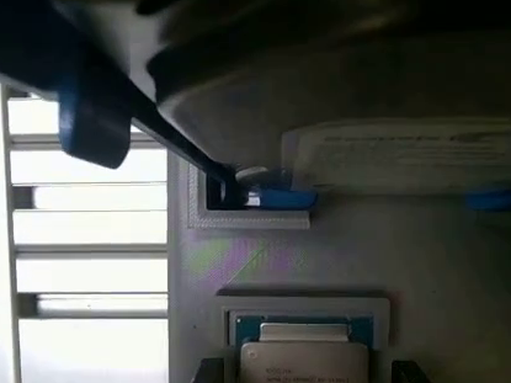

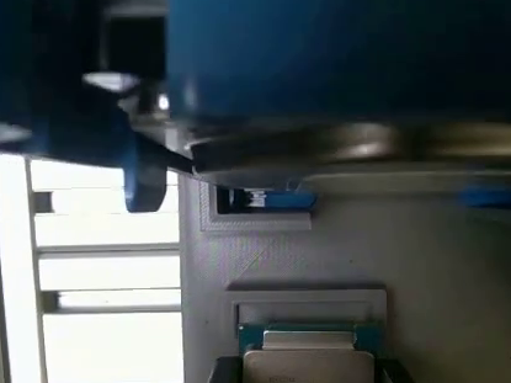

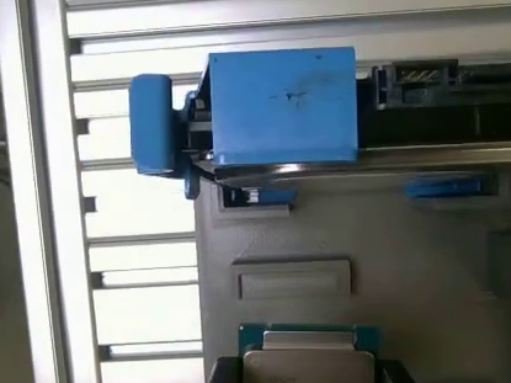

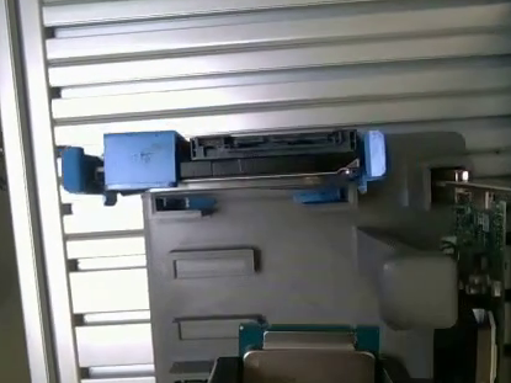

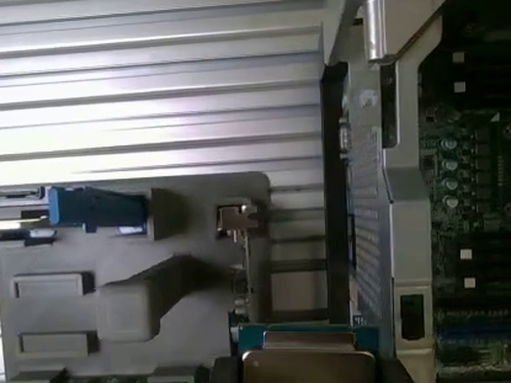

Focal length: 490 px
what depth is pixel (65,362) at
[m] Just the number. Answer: 0.376
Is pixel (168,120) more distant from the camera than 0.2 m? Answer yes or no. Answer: yes
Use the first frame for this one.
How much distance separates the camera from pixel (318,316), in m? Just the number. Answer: 0.157
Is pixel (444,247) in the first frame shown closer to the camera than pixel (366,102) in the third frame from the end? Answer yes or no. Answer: no
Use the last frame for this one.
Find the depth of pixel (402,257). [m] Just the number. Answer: 0.202
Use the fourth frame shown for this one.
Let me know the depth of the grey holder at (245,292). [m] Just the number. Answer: 0.325
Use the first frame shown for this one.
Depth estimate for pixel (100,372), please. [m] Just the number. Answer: 0.177
